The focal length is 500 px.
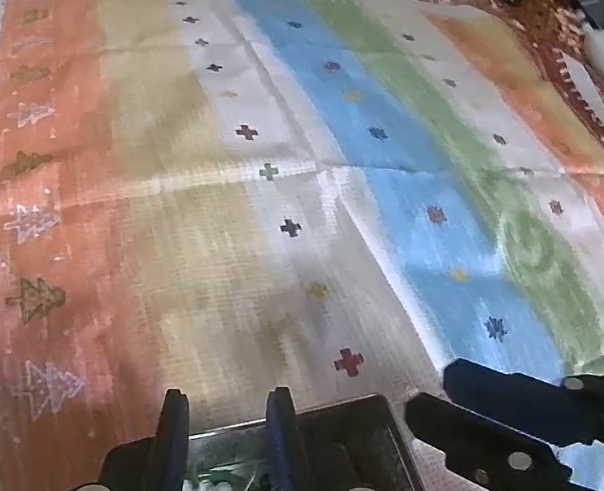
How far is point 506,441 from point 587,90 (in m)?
0.899

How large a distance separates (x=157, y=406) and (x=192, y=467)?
4.8 centimetres

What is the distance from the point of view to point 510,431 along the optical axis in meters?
0.133

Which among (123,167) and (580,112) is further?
(580,112)

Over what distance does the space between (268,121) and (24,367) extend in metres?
0.309

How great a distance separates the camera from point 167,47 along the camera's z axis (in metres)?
0.513

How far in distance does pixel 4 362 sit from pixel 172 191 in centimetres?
18.4

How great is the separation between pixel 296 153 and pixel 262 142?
0.102ft

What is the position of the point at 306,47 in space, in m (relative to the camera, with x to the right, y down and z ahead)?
(0.011, -0.245, 0.586)

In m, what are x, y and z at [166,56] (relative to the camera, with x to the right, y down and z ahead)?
(-0.140, -0.207, 0.499)

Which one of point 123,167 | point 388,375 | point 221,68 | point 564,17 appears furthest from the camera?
point 564,17

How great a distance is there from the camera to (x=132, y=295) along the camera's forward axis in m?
0.315

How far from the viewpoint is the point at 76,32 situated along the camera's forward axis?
1.631ft

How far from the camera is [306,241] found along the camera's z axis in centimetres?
38.1

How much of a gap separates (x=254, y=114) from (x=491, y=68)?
460 millimetres

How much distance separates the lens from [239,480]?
0.250 meters

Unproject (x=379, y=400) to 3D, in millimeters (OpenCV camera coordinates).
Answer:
(40, 76, 239)

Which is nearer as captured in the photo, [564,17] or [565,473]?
[565,473]

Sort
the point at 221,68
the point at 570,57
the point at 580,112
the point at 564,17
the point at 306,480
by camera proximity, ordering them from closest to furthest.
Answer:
the point at 306,480, the point at 221,68, the point at 580,112, the point at 570,57, the point at 564,17

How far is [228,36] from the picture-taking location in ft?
1.829

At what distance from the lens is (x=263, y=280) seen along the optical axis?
0.349 m

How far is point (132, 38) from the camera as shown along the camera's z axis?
51.1 cm
